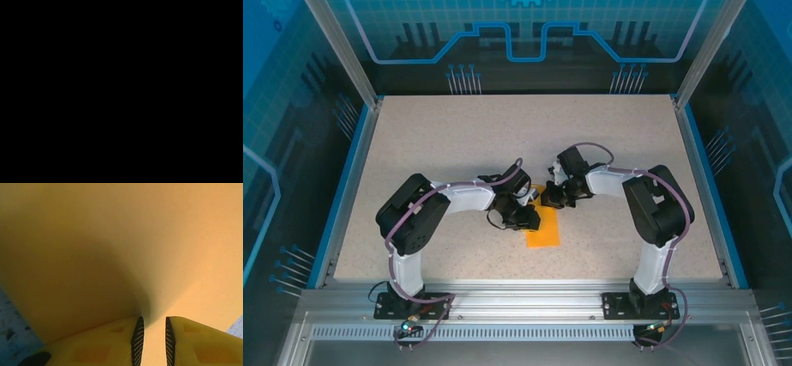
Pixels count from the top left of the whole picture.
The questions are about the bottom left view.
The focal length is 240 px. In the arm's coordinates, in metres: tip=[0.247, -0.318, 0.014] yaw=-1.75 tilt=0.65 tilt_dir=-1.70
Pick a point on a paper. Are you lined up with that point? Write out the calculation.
Paper: at (107, 202)
Going straight down, the gripper lands at: (149, 324)
Error right in the picture ≈ -0.014 m
Error up in the picture ≈ 0.052 m
Picture right, in the arm's axes = (cos(yaw), sin(yaw)) = (cos(-1.75), sin(-1.75)) = (-0.178, -0.984)
Picture up, in the arm's axes = (-sin(yaw), cos(yaw)) = (0.984, -0.178)
Move = error right × picture right + error up × picture up = -0.014 × (-0.178, -0.984) + 0.052 × (0.984, -0.178) = (0.054, 0.005) m
Target = tip + move = (0.247, -0.318) + (0.054, 0.005) = (0.301, -0.313) m
Distance to move = √(0.054² + 0.005²) = 0.054 m
Lined up (within 0.02 m)? 0.054 ≥ 0.02, so no
